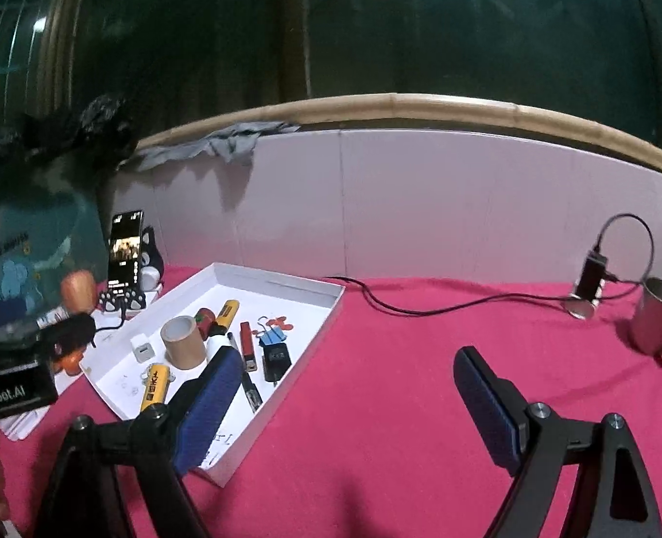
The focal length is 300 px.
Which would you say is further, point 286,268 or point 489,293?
point 286,268

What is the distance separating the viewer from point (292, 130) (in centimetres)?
44.5

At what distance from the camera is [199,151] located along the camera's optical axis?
458 millimetres

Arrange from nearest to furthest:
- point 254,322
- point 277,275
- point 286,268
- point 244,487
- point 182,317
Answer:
point 244,487 → point 182,317 → point 254,322 → point 277,275 → point 286,268

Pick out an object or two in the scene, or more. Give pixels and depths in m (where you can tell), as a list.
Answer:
- black cable (424, 313)
- charger (592, 278): 0.312 m
- metal mug (657, 322)
- tray (302, 365): 0.319 m

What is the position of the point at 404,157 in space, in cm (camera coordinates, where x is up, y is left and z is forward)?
(16.7, -10.8, 41.3)

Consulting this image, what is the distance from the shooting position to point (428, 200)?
1.419 ft

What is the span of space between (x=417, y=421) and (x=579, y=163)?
46.9cm

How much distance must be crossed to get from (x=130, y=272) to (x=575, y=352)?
0.686 meters

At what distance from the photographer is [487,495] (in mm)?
164

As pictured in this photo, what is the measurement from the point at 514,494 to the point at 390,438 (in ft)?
0.738

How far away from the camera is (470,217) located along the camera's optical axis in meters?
0.429

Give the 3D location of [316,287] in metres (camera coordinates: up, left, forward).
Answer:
(-0.027, 0.020, 0.431)

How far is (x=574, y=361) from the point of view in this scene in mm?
267

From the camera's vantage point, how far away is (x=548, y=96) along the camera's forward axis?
0.441 m

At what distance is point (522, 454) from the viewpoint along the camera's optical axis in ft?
0.178

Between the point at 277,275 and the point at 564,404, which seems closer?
the point at 564,404

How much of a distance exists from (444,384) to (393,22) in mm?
669
